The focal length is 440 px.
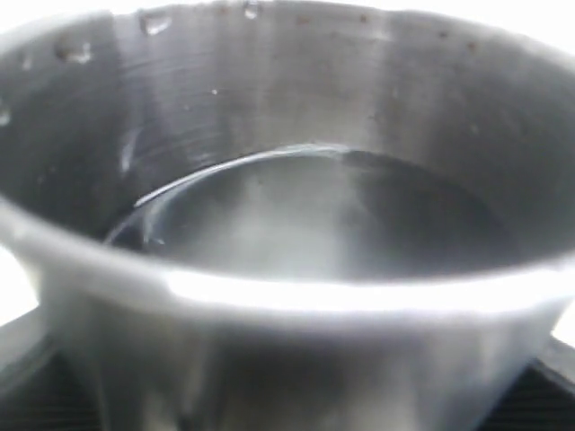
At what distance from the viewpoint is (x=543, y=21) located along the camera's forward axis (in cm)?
35.8

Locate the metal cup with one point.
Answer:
(287, 206)

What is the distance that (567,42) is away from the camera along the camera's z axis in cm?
37.2
